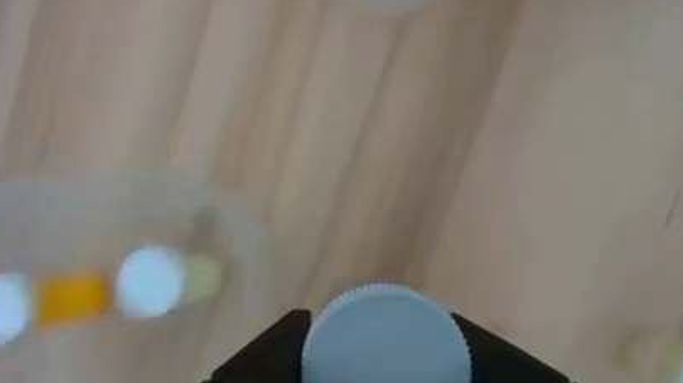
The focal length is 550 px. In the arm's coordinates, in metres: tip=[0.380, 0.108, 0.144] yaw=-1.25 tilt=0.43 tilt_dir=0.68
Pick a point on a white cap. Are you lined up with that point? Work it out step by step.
White cap: at (387, 368)
Spot straight below the gripper: (383, 343)
Gap right in the image ≈ 0.003 m
Gap up in the image ≈ -0.001 m
Image right, in the arm's axes = (cos(yaw), sin(yaw)) = (cos(-1.25), sin(-1.25)) = (0.315, -0.949)
Image up, in the arm's axes = (-sin(yaw), cos(yaw)) = (0.949, 0.315)
Move = gap right × image right + gap up × image up = 0.003 × (0.315, -0.949) + (-0.001) × (0.949, 0.315) = (0.000, -0.003) m
Target = tip + move = (0.380, 0.108) + (0.000, -0.003) = (0.380, 0.105) m
Length of the move = √(0.000² + (-0.003)²) = 0.003 m
Lined up (within 0.02 m)? 0.003 < 0.02, so yes
